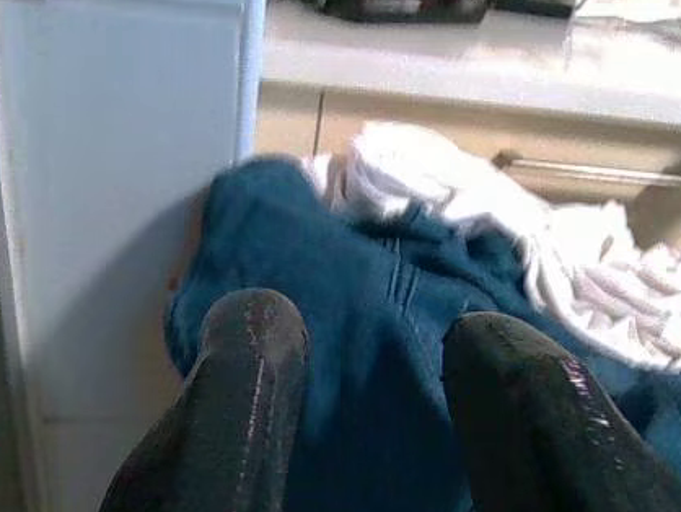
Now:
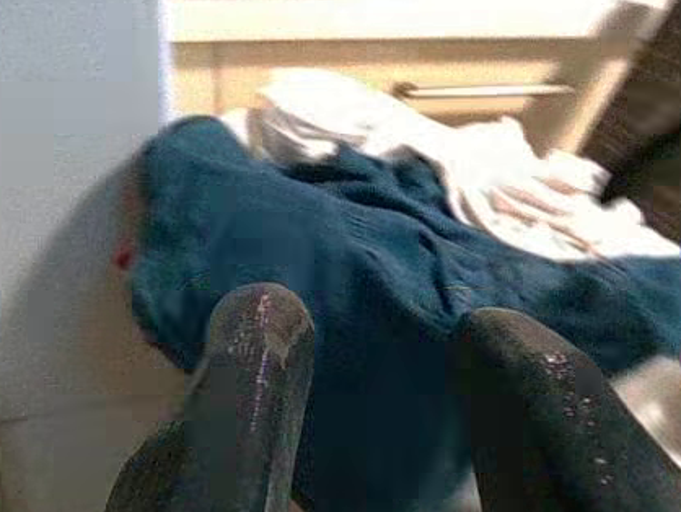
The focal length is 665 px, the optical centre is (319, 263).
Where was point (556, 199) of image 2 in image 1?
[650, 296]
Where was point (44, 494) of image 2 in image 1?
[77, 499]
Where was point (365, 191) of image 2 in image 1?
[429, 255]
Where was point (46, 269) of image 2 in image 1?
[108, 282]
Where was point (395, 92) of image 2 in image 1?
[498, 160]
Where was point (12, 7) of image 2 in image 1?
[111, 30]
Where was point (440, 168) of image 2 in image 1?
[523, 244]
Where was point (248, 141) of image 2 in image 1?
[326, 188]
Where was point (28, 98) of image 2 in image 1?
[114, 117]
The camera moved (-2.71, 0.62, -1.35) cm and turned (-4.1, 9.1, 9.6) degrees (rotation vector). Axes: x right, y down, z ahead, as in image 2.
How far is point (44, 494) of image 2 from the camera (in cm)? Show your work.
In image 1: (77, 499)
Lens distortion: small
Corrected for the turn = (77, 499) rotated by (4.1, -9.1, -9.6) degrees = (0, 508)
Shift in x = 0 - 44 = -44 px
Pixels from centre = 0 - 319 = -319 px
Depth = (focal length * move right - pixels from centre * move ahead) / shift = (665 * (-2.71) - (-319) * (-1.35)) / (-44) = (-1802.15 - 430.65) / (-44) = -2232.8 / (-44) = 50.7 cm
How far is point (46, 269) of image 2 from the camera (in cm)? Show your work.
In image 1: (108, 282)
Lens distortion: small
Corrected for the turn = (108, 282) rotated by (4.1, -9.1, -9.6) degrees = (-12, 281)
Shift in x = -12 - 46 = -58 px
Pixels from centre = -12 - 319 = -331 px
Depth = (focal length * move right - pixels from centre * move ahead) / shift = (665 * (-2.71) - (-331) * (-1.35)) / (-58) = (-1802.15 - 446.85) / (-58) = -2249 / (-58) = 38.8 cm
